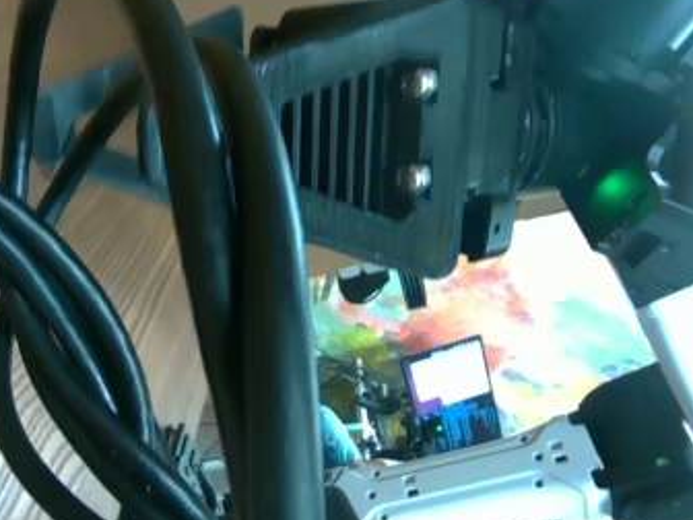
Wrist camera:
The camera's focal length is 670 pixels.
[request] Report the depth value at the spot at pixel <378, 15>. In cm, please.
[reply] 14.4 cm
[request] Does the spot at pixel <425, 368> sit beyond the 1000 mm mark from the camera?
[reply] yes
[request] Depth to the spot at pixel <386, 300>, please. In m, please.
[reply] 2.674 m
